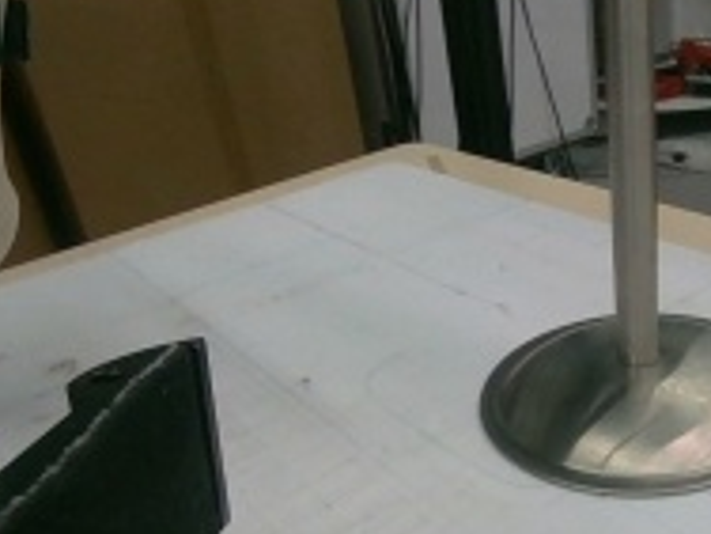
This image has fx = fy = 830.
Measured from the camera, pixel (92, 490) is 7.2cm away.
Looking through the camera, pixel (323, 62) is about 219.2cm away.
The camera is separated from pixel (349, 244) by 60.4cm.
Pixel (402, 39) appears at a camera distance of 173.6cm.
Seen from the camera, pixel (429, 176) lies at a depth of 72.5cm.
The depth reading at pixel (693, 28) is 322.9cm.
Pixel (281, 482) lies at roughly 35.6cm from the camera.
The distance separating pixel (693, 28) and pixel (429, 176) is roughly 296.3cm.
